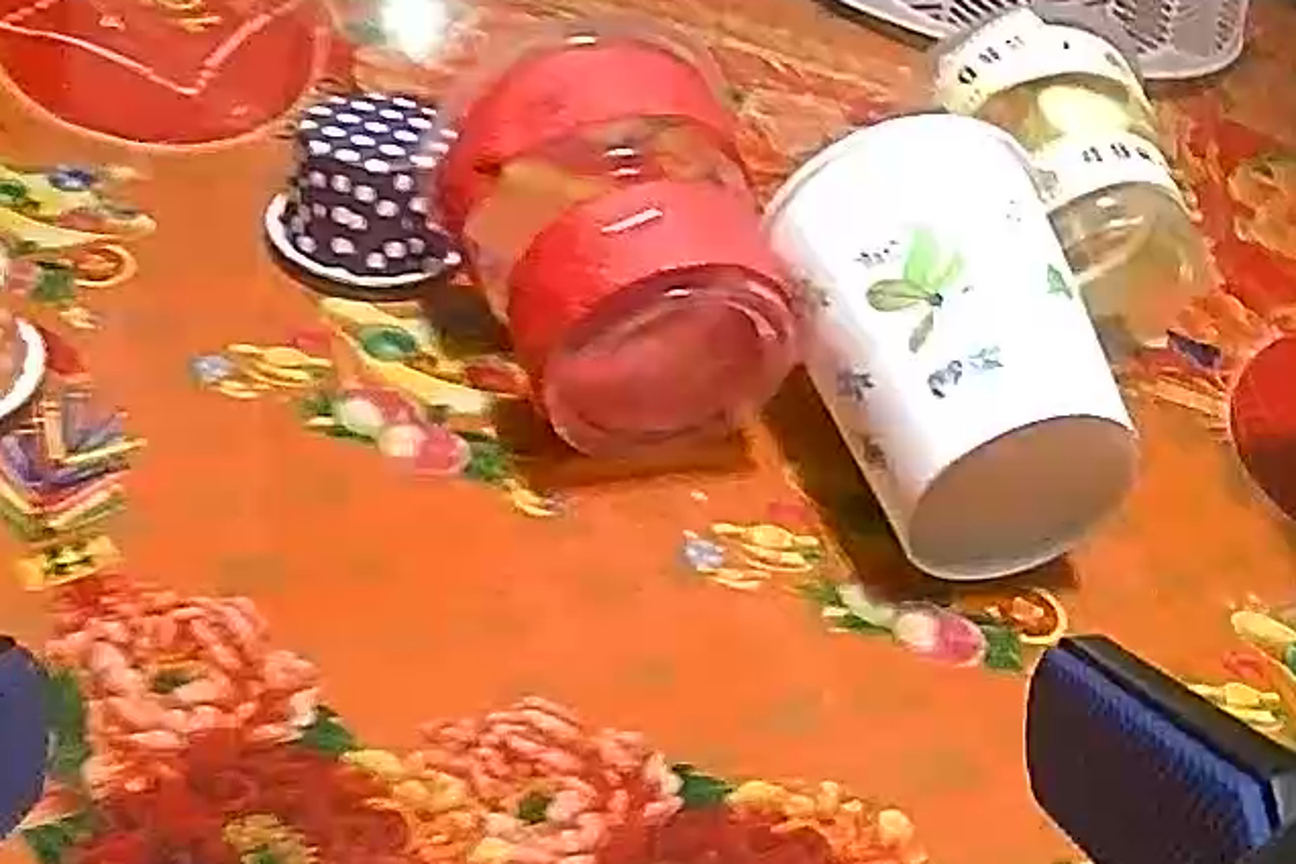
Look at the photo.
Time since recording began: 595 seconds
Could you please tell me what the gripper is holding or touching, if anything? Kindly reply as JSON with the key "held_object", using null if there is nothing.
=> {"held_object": null}
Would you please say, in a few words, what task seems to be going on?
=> Possibly picking up or sorting cups
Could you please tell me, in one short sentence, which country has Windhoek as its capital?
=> Windhoek is the capital of Namibia.
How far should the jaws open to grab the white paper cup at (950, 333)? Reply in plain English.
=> Somewhere near 2.2 inches.
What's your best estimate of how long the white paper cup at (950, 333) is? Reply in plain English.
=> About 3.8 inches, I think.
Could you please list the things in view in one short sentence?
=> I can see a white cup with a leaf design, a clear container with red bands, a clear container with pale printed bands, a dark polka-dot cup, parts of red objects, a grey perforated item, dark blue gripper pads and a floral orange cloth.
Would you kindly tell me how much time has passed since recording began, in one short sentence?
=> 595 seconds have passed since recording began.
